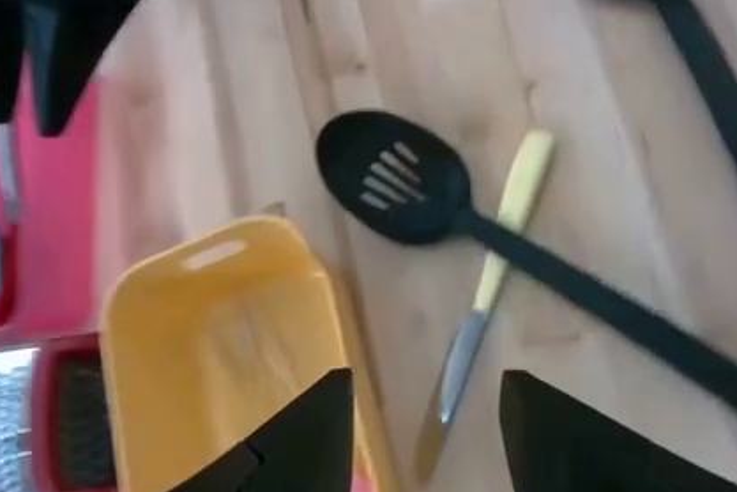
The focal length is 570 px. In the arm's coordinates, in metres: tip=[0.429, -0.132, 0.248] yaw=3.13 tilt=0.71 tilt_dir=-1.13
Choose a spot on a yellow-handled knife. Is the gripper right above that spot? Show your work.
Yellow-handled knife: pixel (534, 156)
Spot straight below the gripper: (543, 435)
Error right in the picture: about 0.009 m
Error up in the picture: about 0.156 m
Picture right, in the arm's axes = (cos(yaw), sin(yaw)) = (cos(3.13), sin(3.13)) = (-1.000, 0.012)
Picture up, in the arm's axes = (-sin(yaw), cos(yaw)) = (-0.012, -1.000)
Move = error right * picture right + error up * picture up = 0.009 * (-1.000, 0.012) + 0.156 * (-0.012, -1.000) = (-0.011, -0.156) m
New position = tip + move = (0.429, -0.132) + (-0.011, -0.156) = (0.418, -0.288) m
Length of the move = sqrt((-0.011)^2 + (-0.156)^2) = 0.156 m
Lined up (within 0.02 m)? 0.156 >= 0.02, so no
